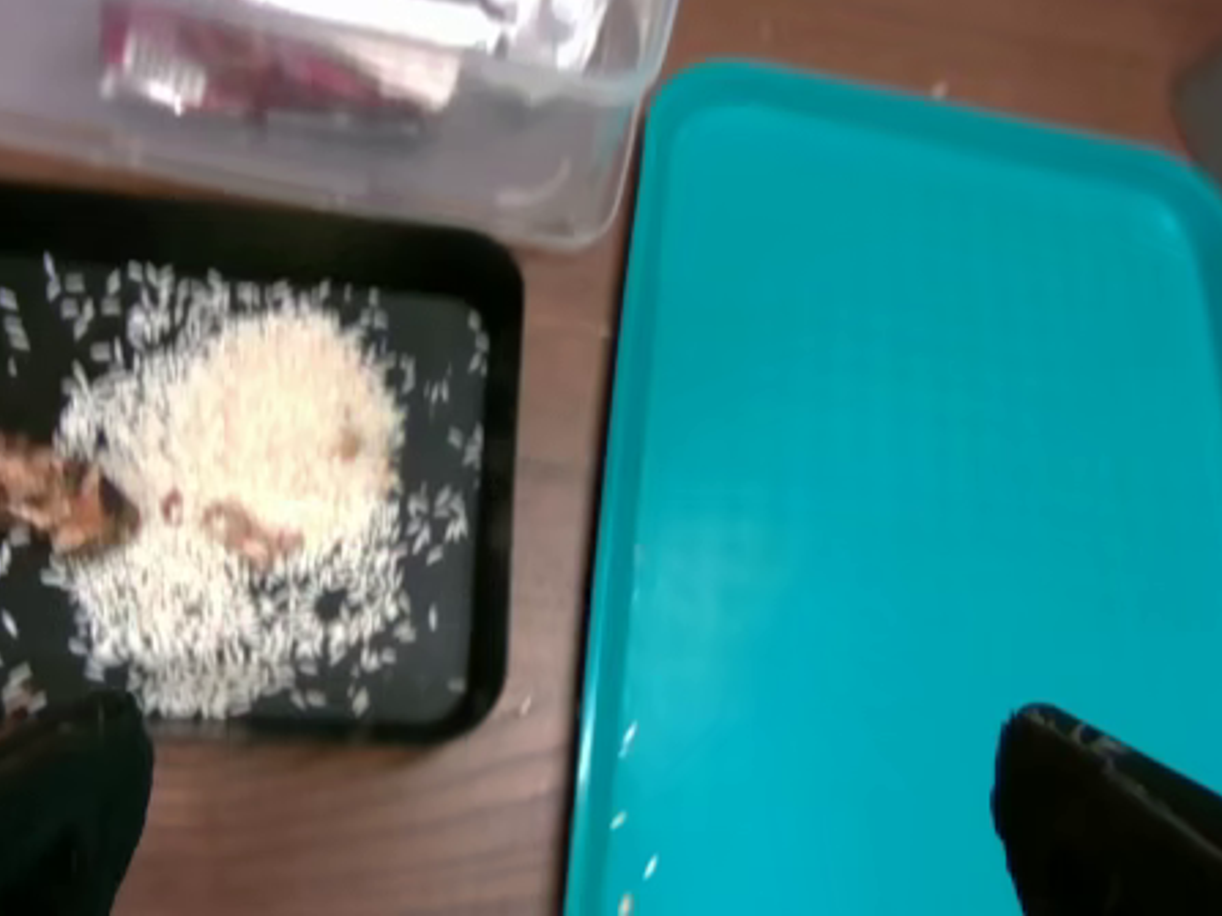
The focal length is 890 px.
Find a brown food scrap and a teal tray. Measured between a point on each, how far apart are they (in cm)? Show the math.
Brown food scrap: pixel (6, 479), depth ≈ 28.6 cm
Teal tray: pixel (947, 520), depth ≈ 36.5 cm
Gap across the image ≈ 33.8 cm
Depth gap = 36.5 - 28.6 = 7.9 cm
Straight-line distance = √(gap across the image² + depth gap²) = √(33.8² + 7.9²) = 34.7 cm
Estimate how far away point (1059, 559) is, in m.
0.367
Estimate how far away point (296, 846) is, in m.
0.287
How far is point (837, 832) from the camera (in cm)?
31.4
